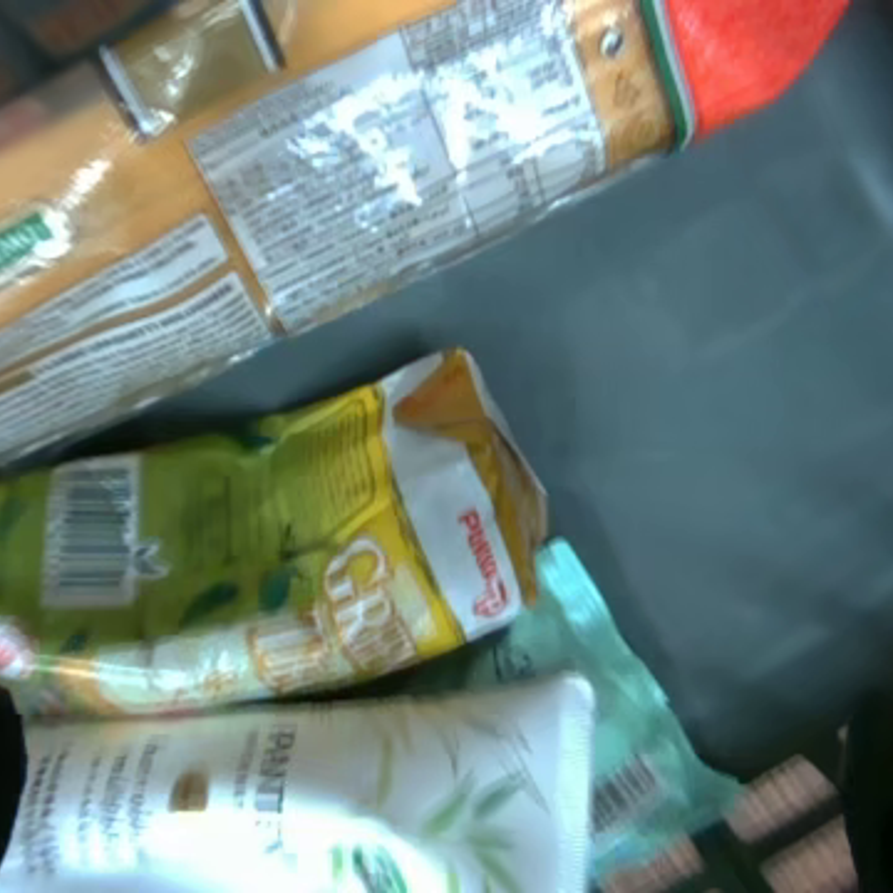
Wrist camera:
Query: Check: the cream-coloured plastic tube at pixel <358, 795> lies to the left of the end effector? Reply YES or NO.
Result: YES
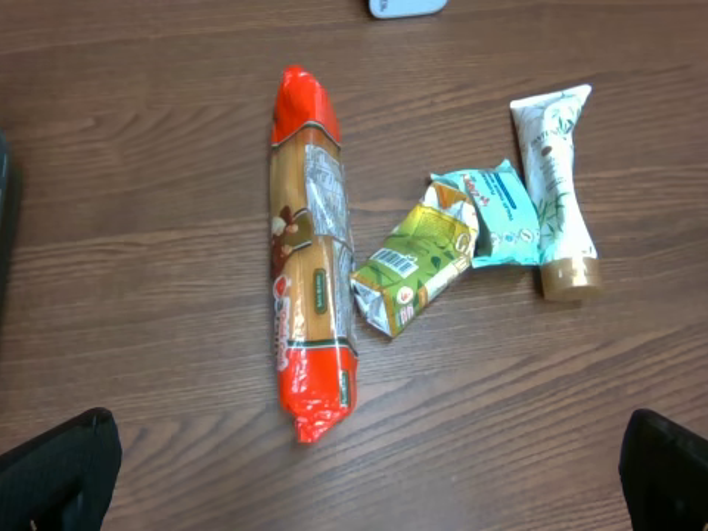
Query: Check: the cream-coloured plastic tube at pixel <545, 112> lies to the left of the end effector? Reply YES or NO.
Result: NO
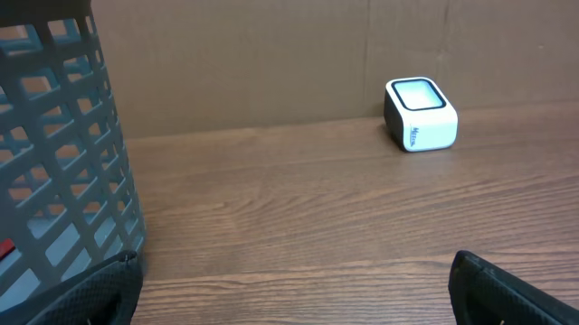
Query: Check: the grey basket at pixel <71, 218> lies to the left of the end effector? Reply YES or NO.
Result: YES
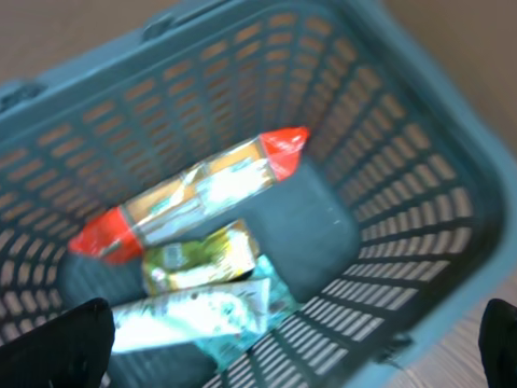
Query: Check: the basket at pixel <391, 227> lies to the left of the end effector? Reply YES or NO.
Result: NO
